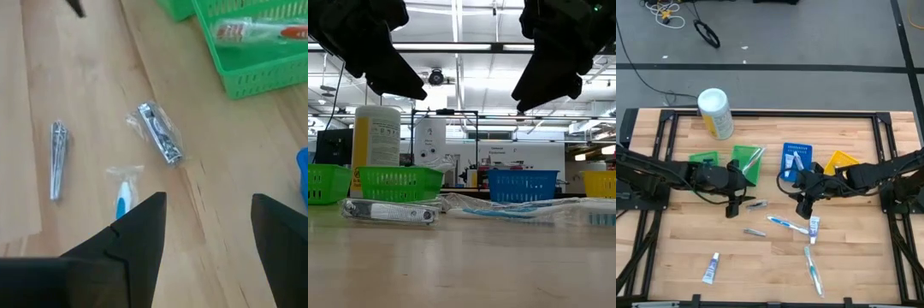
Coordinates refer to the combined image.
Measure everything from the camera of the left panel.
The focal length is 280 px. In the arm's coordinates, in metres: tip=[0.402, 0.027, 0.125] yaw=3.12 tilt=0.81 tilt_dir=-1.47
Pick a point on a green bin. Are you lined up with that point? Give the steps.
Green bin: at (276, 69)
Going straight down, the gripper lands at: (221, 247)
Gap right in the picture ≈ 0.056 m
Gap up in the picture ≈ 0.142 m
Picture right, in the arm's axes = (cos(yaw), sin(yaw)) = (cos(3.12), sin(3.12)) = (-1.000, 0.022)
Picture up, in the arm's axes = (-sin(yaw), cos(yaw)) = (-0.022, -1.000)
Move = gap right × picture right + gap up × picture up = 0.056 × (-1.000, 0.022) + 0.142 × (-0.022, -1.000) = (-0.059, -0.141) m
New position = tip + move = (0.402, 0.027) + (-0.059, -0.141) = (0.343, -0.114) m
Distance to move = √((-0.059)² + (-0.141)²) = 0.153 m
Lined up (within 0.02 m)? 0.153 ≥ 0.02, so no
